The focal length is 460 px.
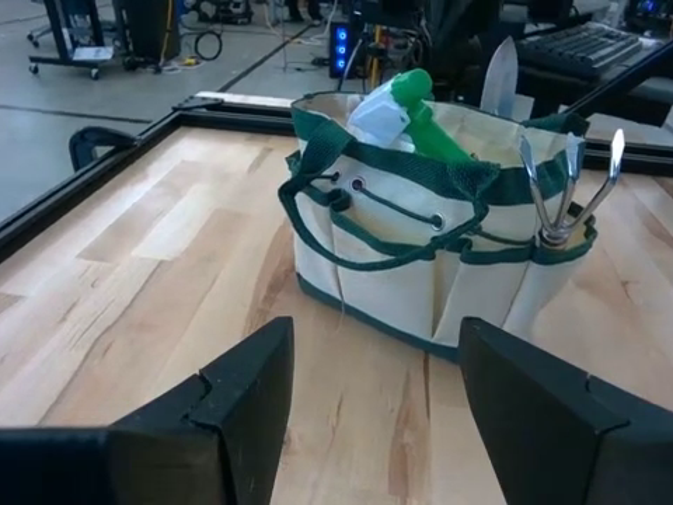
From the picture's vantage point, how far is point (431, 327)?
0.305m

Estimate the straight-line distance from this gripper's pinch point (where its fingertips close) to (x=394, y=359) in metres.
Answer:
0.224

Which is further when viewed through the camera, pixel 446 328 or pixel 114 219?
pixel 114 219

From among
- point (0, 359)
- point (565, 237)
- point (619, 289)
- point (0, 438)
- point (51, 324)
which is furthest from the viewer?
point (619, 289)

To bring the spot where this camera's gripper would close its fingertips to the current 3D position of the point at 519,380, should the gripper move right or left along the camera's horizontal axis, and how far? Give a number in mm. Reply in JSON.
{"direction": "right", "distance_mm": 21}

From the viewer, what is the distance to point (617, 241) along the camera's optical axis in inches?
18.56

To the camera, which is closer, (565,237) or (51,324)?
(565,237)

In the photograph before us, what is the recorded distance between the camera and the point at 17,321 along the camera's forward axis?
33.4 cm

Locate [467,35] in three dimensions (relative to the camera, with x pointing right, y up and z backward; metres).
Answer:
(0.123, 0.203, -0.423)

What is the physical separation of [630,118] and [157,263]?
83.3cm

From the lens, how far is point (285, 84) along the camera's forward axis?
372.8cm

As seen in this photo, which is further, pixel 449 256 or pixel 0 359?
pixel 0 359

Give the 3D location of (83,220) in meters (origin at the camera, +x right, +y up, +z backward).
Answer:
(-0.253, 0.031, -0.451)

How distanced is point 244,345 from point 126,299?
1.026ft

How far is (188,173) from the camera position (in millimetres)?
551

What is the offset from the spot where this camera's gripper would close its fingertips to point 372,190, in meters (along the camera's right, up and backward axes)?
(0.010, 0.056, -0.154)

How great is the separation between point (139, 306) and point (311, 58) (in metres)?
4.592

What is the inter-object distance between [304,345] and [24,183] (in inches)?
101.36

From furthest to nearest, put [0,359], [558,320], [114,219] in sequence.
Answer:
[114,219]
[558,320]
[0,359]

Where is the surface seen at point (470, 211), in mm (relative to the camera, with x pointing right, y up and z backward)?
(69, 21, -236)

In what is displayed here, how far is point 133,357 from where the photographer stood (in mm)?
313

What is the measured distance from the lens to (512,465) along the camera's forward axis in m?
0.081

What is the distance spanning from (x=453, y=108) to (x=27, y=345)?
0.348 meters

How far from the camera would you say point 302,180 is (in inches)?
11.22

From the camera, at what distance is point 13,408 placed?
0.900ft

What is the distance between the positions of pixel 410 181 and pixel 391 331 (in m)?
0.131

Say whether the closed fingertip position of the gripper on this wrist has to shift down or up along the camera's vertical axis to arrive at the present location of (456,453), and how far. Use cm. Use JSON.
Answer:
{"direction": "down", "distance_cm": 9.9}
